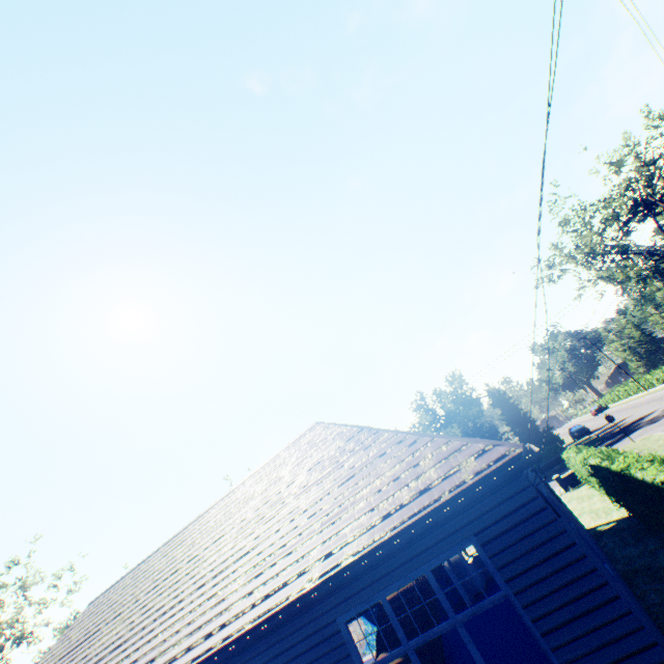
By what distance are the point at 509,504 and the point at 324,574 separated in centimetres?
344

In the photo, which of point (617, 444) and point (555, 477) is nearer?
point (555, 477)

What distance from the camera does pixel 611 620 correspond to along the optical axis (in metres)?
4.25

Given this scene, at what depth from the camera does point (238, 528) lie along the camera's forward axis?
10.3 m

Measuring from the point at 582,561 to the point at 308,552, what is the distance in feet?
15.4

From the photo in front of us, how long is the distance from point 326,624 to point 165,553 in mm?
10925

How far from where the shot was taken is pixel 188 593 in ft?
30.3

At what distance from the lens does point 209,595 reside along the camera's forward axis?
8.35 metres

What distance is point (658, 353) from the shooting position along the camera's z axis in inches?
2869

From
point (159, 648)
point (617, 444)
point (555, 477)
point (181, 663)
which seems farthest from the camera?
point (617, 444)

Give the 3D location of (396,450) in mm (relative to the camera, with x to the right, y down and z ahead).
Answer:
(1435, 2629, 7348)

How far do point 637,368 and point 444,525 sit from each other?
94.4 metres

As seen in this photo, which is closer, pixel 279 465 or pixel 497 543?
pixel 497 543

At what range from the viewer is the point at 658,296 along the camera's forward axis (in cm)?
7506

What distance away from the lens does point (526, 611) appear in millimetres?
4668

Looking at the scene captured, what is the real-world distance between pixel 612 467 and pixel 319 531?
831 centimetres

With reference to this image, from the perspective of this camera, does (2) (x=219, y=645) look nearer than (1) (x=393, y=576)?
No

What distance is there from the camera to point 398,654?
5.29 meters

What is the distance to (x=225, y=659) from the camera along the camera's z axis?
6207 mm

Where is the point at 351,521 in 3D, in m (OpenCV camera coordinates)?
(0.38, 3.75, 6.57)

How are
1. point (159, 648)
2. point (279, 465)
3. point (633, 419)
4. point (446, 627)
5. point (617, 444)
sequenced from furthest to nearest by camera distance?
1. point (633, 419)
2. point (617, 444)
3. point (279, 465)
4. point (159, 648)
5. point (446, 627)

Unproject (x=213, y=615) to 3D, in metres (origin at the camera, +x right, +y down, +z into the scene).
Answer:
(-2.68, 6.40, 7.48)

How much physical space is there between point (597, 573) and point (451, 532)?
1853 millimetres
